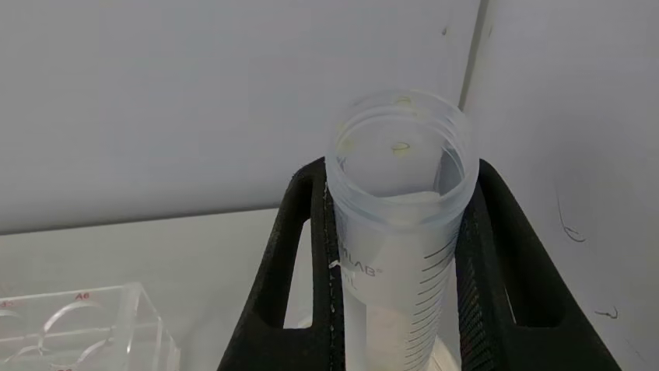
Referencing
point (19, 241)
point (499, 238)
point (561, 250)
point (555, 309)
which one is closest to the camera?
point (555, 309)

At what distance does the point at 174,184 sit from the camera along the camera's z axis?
35.4 cm

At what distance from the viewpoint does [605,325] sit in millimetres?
200

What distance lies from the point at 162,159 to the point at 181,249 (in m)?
0.061

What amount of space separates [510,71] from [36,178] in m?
0.298

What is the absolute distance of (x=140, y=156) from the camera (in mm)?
332

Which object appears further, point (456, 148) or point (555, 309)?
point (456, 148)

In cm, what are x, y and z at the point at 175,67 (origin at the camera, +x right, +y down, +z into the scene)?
(-8.6, -6.6, 28.8)

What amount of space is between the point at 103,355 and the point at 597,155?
22.3 cm

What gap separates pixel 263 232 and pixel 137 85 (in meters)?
0.124

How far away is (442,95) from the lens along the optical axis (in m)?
0.325

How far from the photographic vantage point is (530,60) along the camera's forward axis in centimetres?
24.0

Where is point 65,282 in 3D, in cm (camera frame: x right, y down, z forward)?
(-16.7, 6.2, 32.6)

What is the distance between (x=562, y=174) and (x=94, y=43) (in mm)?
243

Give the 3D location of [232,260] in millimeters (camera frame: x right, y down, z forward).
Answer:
(-63, 50, 335)

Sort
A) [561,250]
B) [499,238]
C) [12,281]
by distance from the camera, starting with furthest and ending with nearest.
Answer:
[12,281], [561,250], [499,238]

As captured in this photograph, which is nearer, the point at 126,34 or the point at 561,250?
the point at 561,250

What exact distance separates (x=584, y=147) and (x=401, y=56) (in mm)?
130

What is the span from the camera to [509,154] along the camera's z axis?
27.6 centimetres

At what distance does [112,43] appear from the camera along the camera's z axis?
272 millimetres

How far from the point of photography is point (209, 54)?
0.284 meters

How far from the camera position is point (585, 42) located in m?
0.194
